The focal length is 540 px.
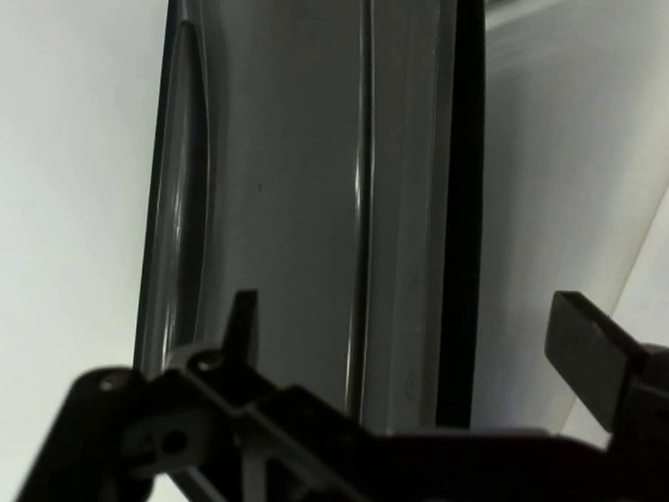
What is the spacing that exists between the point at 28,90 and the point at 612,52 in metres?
0.633

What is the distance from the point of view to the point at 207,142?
0.619 meters

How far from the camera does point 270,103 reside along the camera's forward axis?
1.530 feet

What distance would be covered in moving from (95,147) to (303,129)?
1.273ft

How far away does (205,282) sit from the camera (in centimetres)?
59.5

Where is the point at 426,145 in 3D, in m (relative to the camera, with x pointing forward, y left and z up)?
(0.269, -0.045, 0.052)

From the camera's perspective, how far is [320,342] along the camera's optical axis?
351 millimetres

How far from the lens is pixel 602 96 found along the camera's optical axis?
45.8cm

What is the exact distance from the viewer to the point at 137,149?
0.703 metres

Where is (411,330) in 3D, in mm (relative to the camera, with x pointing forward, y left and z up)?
(275, -38, -40)

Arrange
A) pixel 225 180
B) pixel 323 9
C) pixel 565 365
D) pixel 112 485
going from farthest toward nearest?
pixel 225 180
pixel 323 9
pixel 565 365
pixel 112 485

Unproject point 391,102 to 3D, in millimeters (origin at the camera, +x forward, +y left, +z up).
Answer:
(307, -32, 84)

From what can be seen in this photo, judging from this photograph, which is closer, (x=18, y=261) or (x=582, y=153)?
(x=582, y=153)

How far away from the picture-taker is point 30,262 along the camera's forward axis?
2.075 feet

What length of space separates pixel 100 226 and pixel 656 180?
1.963ft

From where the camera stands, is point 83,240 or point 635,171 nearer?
point 635,171

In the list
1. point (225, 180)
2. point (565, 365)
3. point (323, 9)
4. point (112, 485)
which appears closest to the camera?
point (112, 485)

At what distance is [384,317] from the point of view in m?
0.298

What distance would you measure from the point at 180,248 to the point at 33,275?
19.3cm

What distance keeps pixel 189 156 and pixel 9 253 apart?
0.247 m

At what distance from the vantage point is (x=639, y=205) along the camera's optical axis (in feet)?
1.250

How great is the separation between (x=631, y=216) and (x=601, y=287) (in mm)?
55

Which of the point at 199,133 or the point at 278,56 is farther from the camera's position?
the point at 199,133
